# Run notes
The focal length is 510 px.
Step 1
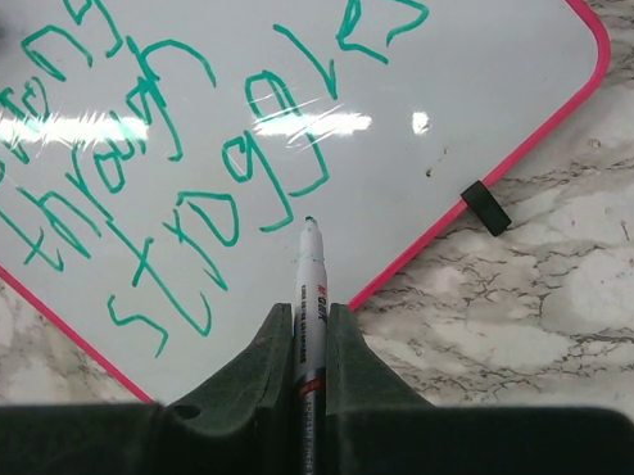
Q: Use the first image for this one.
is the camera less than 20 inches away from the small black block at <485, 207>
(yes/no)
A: Yes
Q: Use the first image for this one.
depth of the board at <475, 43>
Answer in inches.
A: Roughly 10.2 inches
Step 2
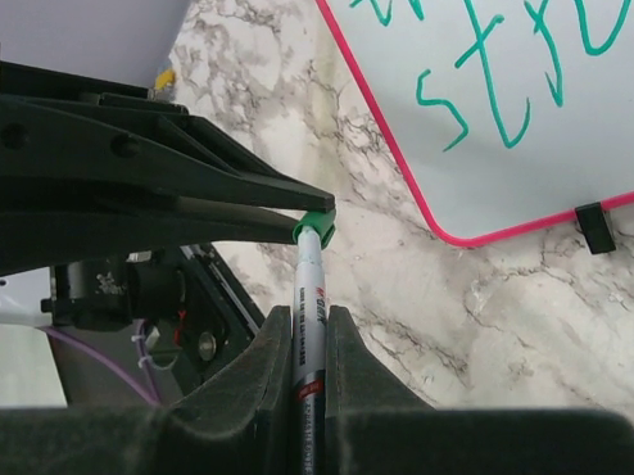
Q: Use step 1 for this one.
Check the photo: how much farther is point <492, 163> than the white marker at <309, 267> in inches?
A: Roughly 4.5 inches
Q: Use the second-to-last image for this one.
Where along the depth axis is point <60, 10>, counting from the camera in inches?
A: Roughly 11.2 inches
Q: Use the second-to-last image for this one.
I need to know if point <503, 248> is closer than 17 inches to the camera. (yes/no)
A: Yes
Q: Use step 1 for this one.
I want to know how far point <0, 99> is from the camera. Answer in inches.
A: Roughly 11.8 inches
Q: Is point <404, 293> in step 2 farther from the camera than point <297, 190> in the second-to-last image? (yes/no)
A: Yes
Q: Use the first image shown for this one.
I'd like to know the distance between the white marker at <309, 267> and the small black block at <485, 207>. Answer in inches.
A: Roughly 5.9 inches
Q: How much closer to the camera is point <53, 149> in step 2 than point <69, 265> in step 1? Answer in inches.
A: 6.3 inches
